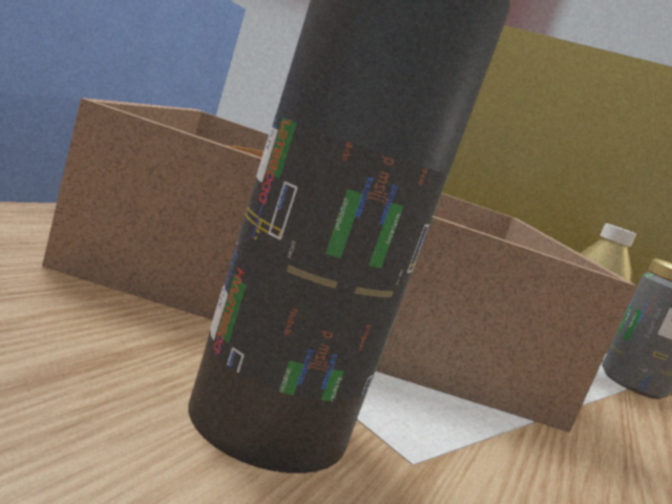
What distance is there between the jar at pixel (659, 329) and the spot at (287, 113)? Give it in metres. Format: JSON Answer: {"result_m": 0.483}
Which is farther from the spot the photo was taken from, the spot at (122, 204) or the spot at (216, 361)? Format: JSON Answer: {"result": "spot at (122, 204)"}
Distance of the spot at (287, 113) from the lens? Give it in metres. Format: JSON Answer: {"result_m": 0.256}
